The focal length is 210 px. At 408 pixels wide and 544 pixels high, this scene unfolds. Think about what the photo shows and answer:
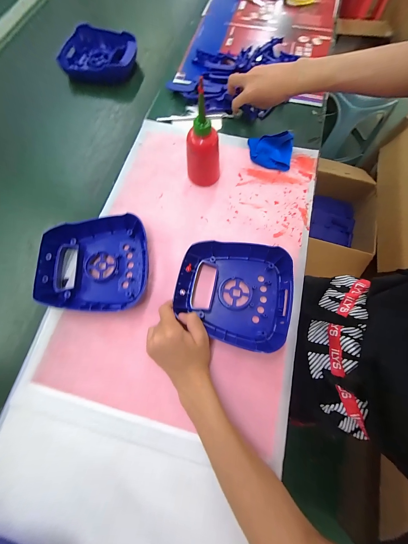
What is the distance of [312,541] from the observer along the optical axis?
232mm

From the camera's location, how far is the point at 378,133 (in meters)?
1.258

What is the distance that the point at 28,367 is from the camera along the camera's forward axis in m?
0.341

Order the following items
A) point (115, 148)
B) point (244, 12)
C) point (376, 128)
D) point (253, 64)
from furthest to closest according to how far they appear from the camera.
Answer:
point (376, 128)
point (244, 12)
point (253, 64)
point (115, 148)

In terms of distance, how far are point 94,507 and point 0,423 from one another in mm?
181

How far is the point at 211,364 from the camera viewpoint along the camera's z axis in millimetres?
323

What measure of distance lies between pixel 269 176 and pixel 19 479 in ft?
2.113

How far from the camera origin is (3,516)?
0.907ft

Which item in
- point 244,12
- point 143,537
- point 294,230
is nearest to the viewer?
point 143,537

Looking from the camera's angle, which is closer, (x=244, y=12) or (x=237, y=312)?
(x=237, y=312)

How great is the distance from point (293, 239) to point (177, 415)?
348 millimetres

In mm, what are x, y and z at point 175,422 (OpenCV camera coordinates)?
(-41, 216, 306)

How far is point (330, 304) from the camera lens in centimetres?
42.6

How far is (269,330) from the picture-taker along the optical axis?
34.4cm

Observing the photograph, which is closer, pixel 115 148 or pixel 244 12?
pixel 115 148

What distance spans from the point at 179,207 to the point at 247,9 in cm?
75.0

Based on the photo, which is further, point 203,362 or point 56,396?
point 56,396

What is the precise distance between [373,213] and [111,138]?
1166mm

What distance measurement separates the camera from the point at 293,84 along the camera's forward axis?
402mm

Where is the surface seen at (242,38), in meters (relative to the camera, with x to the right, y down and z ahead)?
(0.109, -0.665, 0.607)

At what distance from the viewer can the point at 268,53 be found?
562 millimetres

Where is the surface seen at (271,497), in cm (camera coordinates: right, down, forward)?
(7.6, 25.4, 24.0)

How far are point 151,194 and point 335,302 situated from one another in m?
0.431
